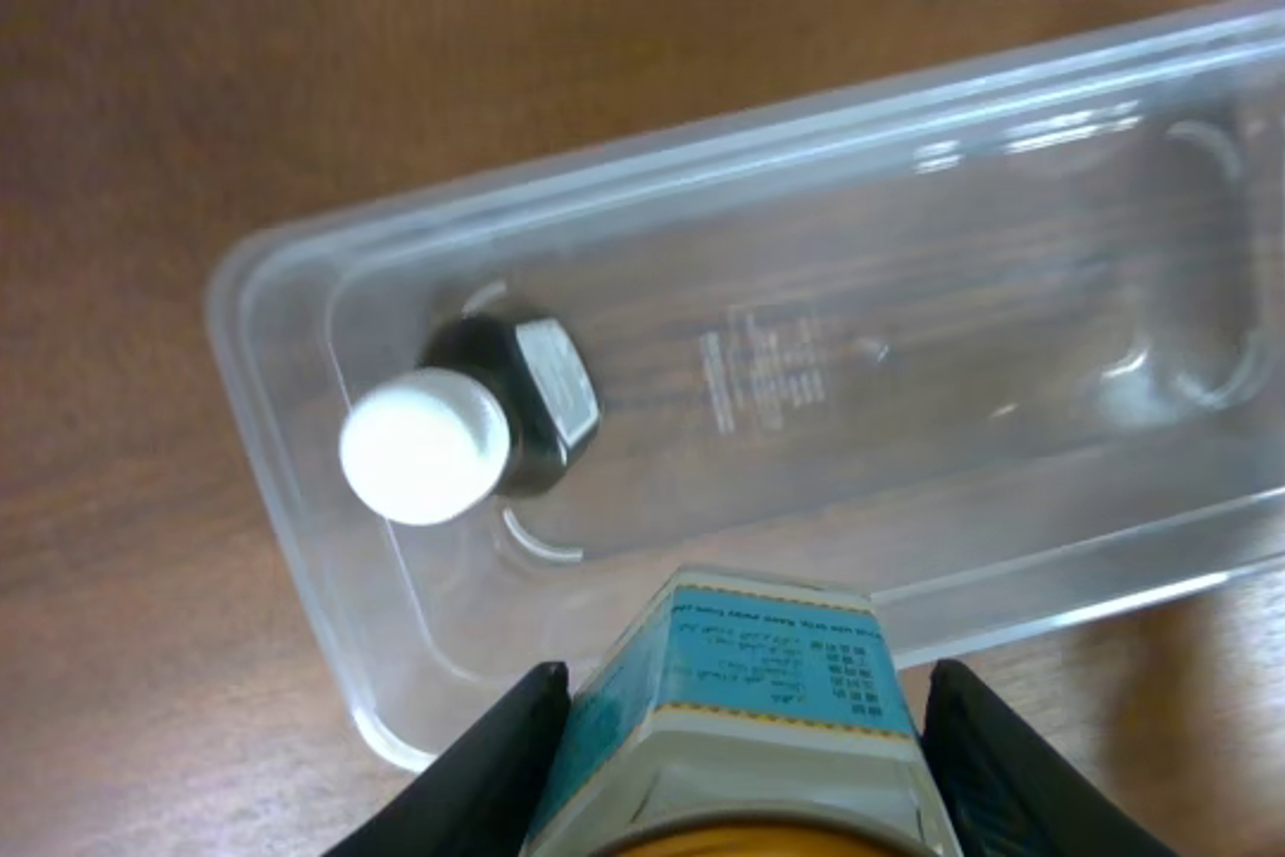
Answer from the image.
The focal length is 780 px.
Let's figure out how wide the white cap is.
3.3cm.
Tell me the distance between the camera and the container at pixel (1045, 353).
28.0cm.
